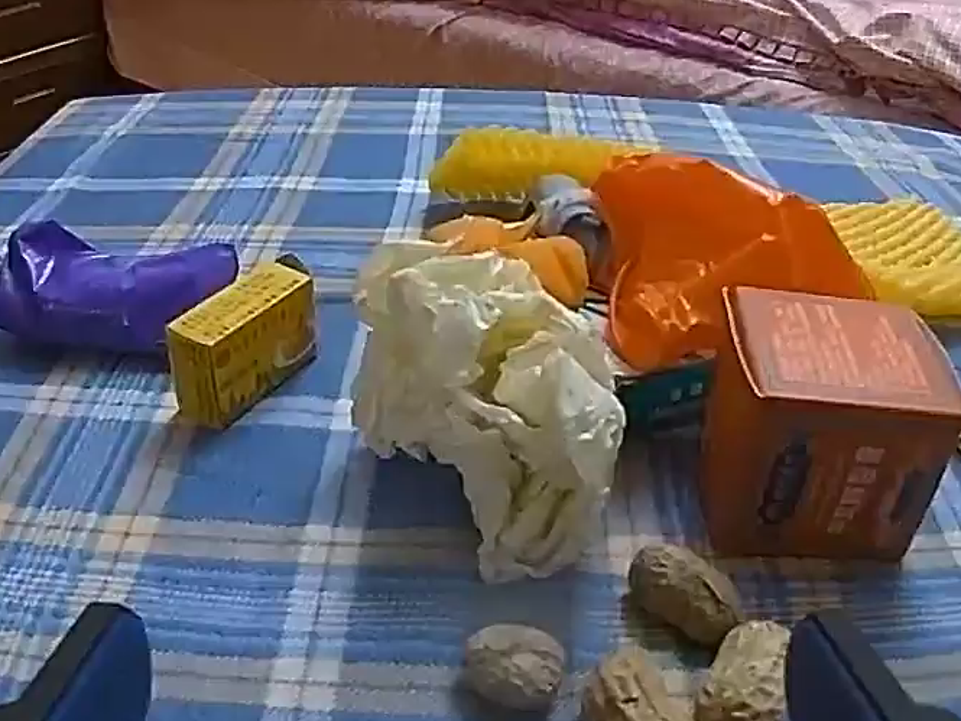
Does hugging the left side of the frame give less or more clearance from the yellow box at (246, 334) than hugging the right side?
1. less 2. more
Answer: 1
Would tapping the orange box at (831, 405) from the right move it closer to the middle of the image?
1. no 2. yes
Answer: 2
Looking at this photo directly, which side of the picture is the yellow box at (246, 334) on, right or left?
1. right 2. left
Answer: 2
